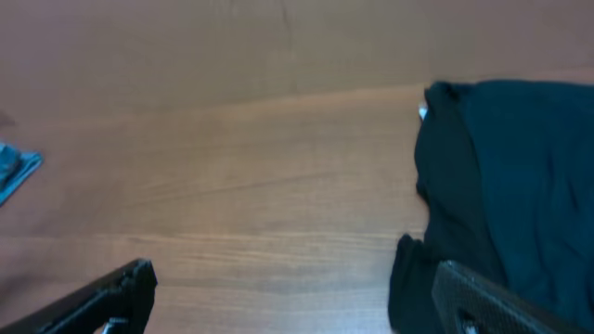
pixel x=305, y=76 distance from lens:
68.4 cm
depth to pixel x=372, y=136:
56.1 cm
pixel x=87, y=101 range from camera:
78.2 cm
sensor-to-pixel x=135, y=51 distance:
67.6 cm
pixel x=149, y=282 camera depth:
9.2 cm
